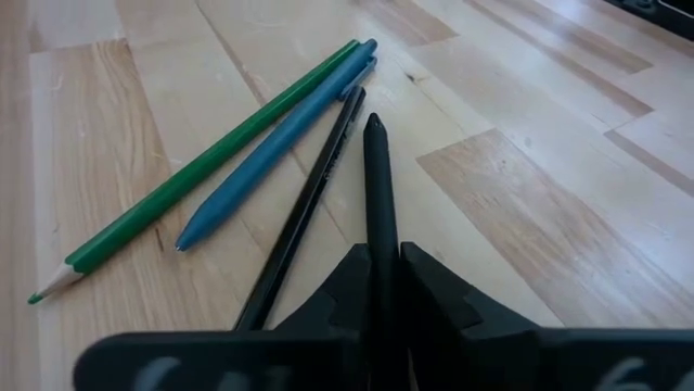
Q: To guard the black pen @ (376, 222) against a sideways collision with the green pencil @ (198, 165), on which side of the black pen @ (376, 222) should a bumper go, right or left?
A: left
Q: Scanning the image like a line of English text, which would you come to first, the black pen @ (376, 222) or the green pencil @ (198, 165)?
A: the green pencil
